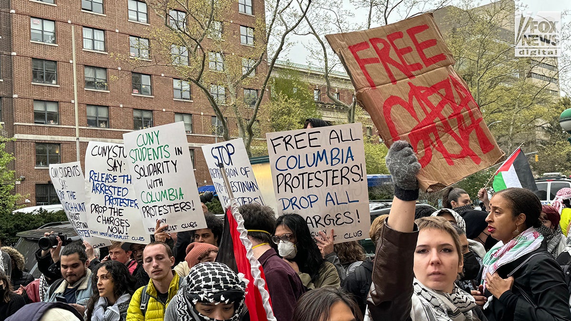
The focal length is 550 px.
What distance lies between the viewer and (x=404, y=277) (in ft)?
6.69

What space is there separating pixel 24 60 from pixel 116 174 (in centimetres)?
3041

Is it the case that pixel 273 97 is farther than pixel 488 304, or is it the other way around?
pixel 273 97

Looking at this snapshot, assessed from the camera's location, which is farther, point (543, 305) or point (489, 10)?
point (489, 10)

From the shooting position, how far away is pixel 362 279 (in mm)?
3518

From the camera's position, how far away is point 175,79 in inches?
1570

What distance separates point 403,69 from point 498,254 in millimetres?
1436

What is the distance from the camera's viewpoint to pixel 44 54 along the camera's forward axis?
3388 centimetres

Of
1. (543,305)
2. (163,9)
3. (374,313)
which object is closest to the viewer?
(374,313)

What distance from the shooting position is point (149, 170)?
612 centimetres

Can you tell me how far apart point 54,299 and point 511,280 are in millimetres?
4350

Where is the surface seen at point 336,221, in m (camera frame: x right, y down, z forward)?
(0.44, 0.54, 4.78)

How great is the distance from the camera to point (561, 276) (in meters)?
3.19

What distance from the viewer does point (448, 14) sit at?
28.8m

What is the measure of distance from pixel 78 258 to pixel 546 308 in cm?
436

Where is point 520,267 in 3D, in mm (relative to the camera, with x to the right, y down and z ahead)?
(1410, 642, 3277)

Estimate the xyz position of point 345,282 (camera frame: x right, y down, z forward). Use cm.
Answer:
(40, 81, 360)

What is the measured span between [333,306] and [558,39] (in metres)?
24.3

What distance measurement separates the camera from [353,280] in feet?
11.6

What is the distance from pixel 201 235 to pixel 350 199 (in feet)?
6.19

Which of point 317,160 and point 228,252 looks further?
point 317,160

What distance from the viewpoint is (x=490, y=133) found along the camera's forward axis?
2912 millimetres

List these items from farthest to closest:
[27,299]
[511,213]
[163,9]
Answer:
[163,9], [27,299], [511,213]
